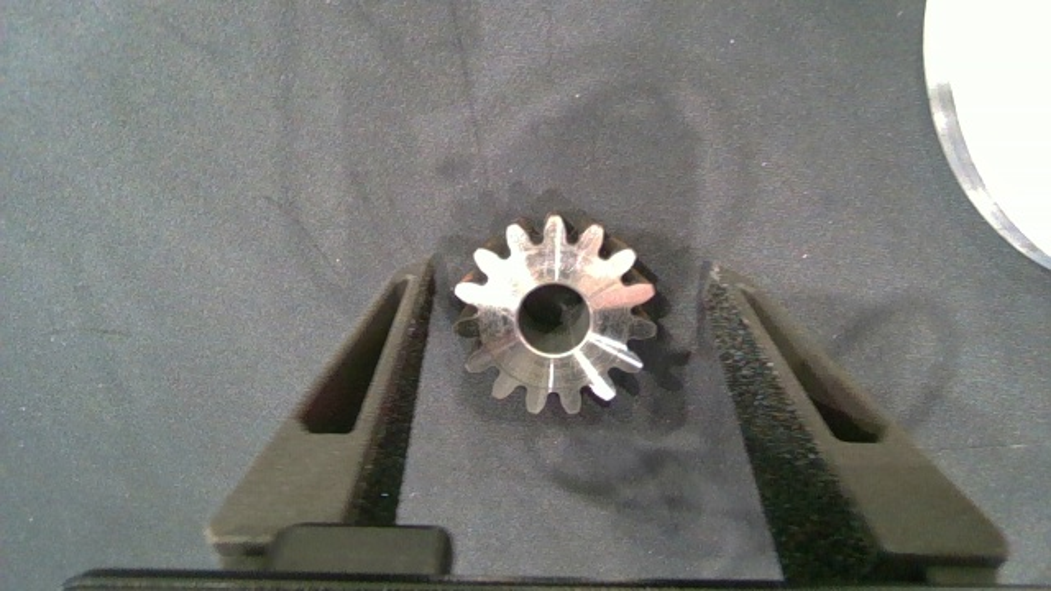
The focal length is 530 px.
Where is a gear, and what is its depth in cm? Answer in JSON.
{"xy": [555, 322], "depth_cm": 12.7}
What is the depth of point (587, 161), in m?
0.127
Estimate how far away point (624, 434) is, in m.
0.142
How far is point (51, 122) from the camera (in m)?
0.129
